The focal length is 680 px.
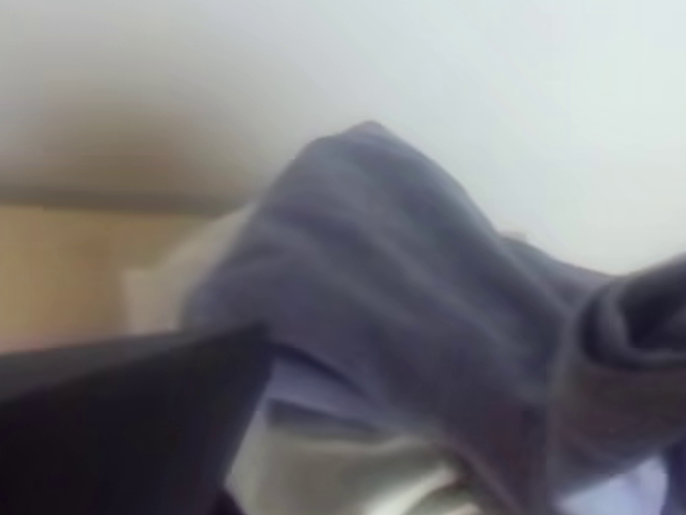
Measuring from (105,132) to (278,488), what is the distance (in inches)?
19.30

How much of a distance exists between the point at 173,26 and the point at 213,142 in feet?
0.375

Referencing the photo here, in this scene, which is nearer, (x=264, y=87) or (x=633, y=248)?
(x=264, y=87)

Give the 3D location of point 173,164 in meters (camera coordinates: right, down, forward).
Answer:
(-0.158, -0.082, 0.609)

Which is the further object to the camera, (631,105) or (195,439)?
(631,105)

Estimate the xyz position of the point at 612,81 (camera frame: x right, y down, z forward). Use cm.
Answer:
(22.9, -15.0, 53.3)

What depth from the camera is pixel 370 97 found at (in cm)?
55.7

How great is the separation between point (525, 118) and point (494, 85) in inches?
1.80

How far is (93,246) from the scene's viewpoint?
0.454 meters

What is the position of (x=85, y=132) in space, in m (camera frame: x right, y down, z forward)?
(-0.242, -0.106, 0.587)

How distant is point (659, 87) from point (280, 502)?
20.19 inches

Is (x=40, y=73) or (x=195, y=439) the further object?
(x=40, y=73)

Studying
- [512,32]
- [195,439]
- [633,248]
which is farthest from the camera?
[633,248]

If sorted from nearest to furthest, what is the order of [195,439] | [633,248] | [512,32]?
[195,439], [512,32], [633,248]

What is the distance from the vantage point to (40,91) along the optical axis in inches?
21.91

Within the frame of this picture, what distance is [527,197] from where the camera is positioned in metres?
0.623

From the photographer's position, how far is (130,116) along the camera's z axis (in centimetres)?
57.5

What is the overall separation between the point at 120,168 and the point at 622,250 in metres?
0.512

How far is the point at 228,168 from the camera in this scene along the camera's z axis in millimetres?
611

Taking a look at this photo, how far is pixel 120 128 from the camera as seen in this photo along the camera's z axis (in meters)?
0.584

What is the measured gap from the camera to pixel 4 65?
53.8 centimetres

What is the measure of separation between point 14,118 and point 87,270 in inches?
9.35

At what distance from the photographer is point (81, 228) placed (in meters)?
0.466
